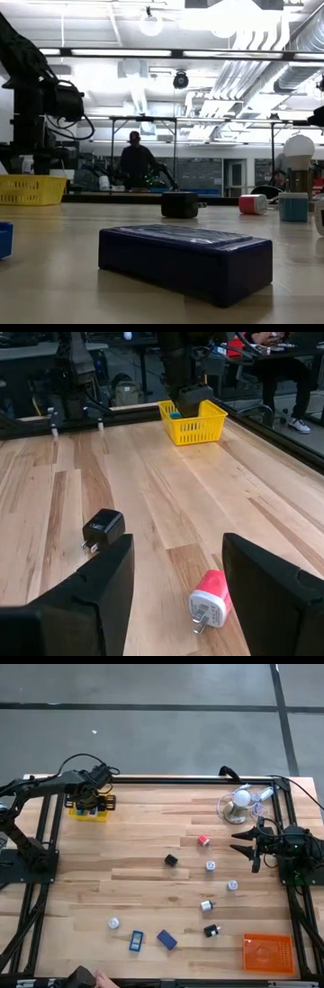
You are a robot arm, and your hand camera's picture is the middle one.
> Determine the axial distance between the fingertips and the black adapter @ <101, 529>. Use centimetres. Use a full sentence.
Measured along the approach axis, the fingertips are short of the black adapter @ <101, 529> by 18.1 centimetres.
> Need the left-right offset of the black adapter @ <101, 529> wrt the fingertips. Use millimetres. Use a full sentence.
The lateral offset of the black adapter @ <101, 529> from the gripper fingertips is 68 millimetres left.
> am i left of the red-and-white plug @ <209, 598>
yep
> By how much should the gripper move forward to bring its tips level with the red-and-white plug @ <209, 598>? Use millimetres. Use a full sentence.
Ignoring sideways offset, the red-and-white plug @ <209, 598> is ahead of the fingertips along the gripper's axis by 83 millimetres.
